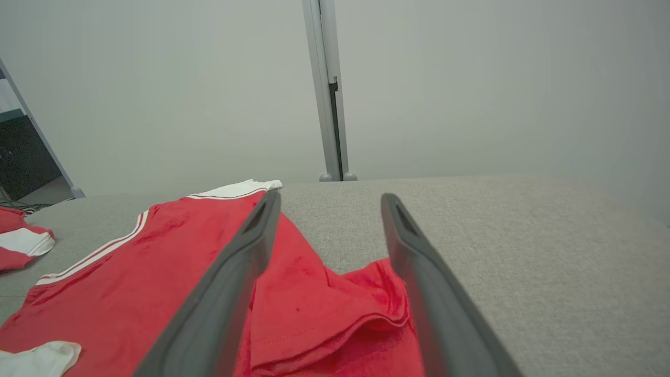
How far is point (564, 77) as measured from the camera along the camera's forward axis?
1.728 feet

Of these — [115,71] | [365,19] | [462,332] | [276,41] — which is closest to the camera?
[462,332]

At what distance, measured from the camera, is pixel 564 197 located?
0.323 metres

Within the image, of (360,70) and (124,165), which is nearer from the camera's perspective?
(360,70)

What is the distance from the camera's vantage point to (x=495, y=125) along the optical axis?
23.58 inches

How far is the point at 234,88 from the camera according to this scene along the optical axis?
2.128 ft

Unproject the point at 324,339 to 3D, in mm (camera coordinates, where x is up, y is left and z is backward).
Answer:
(-94, 6, -155)

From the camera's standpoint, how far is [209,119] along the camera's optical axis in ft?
2.299

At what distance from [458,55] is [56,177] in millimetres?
2439

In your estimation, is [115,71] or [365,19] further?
[115,71]

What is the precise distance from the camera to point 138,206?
1.444 feet

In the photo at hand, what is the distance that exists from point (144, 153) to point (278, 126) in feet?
1.530

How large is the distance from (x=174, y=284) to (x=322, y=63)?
537 mm

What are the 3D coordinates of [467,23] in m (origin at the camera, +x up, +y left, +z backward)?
(0.335, -0.274, -0.512)

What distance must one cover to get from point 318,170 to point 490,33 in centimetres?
50.5

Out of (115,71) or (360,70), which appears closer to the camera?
(360,70)

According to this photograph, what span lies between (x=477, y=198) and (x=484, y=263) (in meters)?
0.126

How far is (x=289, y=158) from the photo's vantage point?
2.377ft

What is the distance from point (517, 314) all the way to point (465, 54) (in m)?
0.536

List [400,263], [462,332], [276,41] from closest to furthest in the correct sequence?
[462,332]
[400,263]
[276,41]

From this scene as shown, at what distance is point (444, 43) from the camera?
1.755 ft

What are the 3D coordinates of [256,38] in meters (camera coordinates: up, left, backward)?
(0.344, 0.180, -0.585)

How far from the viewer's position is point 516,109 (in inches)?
22.64
